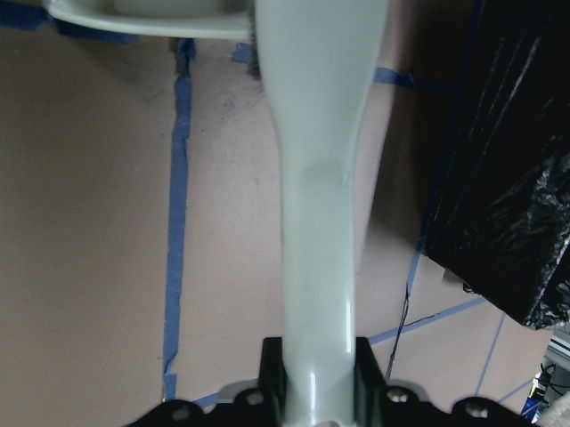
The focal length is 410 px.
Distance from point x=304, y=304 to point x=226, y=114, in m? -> It's about 0.137 m.
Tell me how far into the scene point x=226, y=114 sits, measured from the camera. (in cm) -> Roughly 23.7 cm.
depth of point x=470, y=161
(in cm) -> It's about 35.0 cm away.
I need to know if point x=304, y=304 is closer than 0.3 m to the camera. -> Yes
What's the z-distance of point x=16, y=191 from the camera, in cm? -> Somewhere near 19.0 cm.
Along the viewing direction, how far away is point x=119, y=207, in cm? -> Depth: 22.0 cm.
